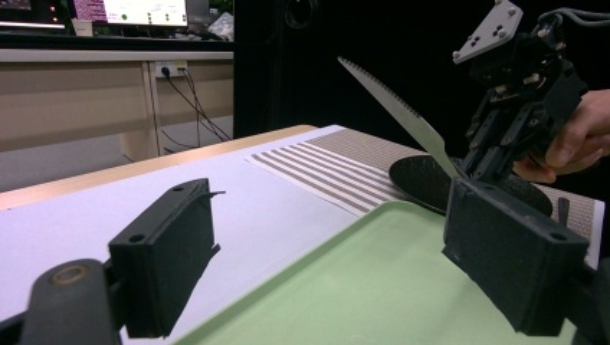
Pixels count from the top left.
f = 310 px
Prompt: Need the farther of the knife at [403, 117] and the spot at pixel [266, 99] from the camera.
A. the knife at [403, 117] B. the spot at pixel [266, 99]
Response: B

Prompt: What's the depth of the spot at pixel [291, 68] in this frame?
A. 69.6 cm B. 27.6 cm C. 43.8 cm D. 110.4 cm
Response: D

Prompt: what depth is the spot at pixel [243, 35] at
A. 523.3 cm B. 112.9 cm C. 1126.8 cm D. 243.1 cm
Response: B

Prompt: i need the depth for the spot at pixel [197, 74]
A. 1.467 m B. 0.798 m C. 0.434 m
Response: A

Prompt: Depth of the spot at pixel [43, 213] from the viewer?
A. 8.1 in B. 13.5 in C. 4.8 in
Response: B

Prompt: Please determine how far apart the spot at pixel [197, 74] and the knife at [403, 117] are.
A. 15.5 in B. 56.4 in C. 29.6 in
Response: B

